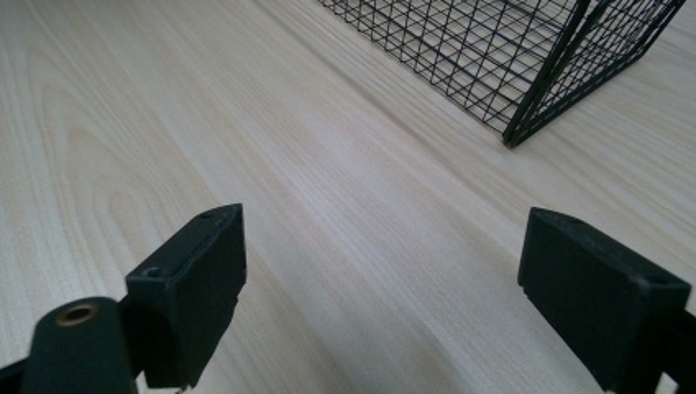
Input: Give me the depth of point (141, 61).
Output: 214 mm.
Input: please estimate depth for point (471, 153)
Output: 183 mm.
Input: how far is point (141, 61) from point (353, 179) in real life
Output: 153 mm.
Input: how far away is point (273, 363) from the camera in this shot
Output: 124 mm.
Input: Give the depth of point (110, 17) relative to the camera.
Output: 239 mm.
Input: Estimate the camera's range to point (378, 258).
Output: 149 mm.
